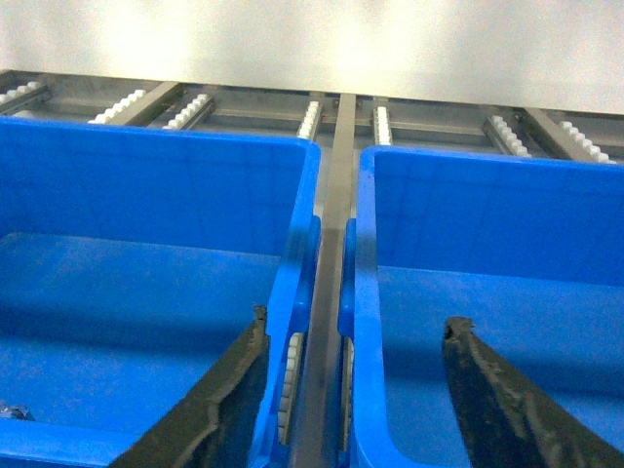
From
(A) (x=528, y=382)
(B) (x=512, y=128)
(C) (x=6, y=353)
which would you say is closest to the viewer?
(A) (x=528, y=382)

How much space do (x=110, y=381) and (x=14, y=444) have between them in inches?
8.66

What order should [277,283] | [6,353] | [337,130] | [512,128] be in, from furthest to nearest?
1. [512,128]
2. [337,130]
3. [6,353]
4. [277,283]

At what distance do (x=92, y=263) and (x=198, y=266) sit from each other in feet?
0.432

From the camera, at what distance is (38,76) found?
1.047 meters

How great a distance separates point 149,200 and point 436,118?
0.811m

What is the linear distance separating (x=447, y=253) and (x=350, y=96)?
65.3cm

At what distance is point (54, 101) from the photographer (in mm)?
1063

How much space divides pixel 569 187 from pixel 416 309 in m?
0.204

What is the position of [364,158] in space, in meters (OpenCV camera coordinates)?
(0.044, -0.082, 0.374)

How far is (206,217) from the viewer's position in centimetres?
46.1

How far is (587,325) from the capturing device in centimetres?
43.3

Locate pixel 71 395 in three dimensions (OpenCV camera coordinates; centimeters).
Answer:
(-22.6, 13.9, 35.0)

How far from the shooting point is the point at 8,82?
3.372ft

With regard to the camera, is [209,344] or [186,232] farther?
[186,232]

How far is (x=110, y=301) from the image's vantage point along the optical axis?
1.424ft

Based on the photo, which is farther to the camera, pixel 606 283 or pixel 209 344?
pixel 606 283

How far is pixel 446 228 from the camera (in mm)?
439

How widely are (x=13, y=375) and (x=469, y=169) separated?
48.6cm

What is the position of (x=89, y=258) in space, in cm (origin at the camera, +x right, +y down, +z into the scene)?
(-28.6, 1.9, 47.9)

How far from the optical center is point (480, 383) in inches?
3.11

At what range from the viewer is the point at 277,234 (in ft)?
1.524
